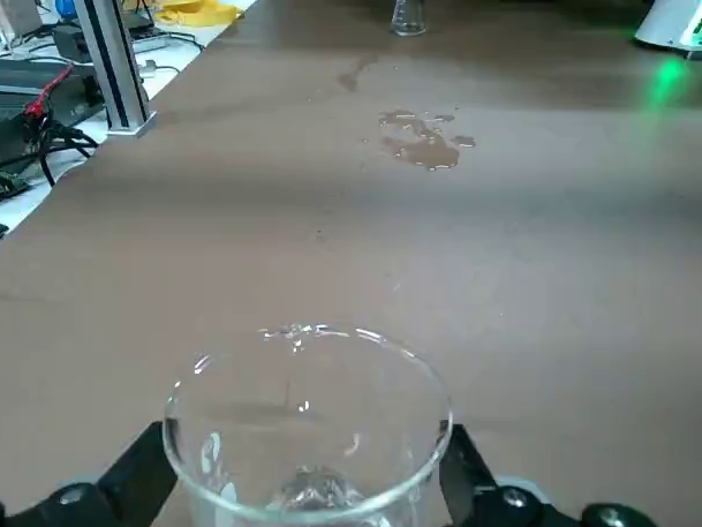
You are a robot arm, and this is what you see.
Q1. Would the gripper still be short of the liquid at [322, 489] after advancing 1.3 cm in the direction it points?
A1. yes

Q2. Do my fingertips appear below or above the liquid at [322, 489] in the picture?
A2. above

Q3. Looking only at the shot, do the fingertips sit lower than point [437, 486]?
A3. no

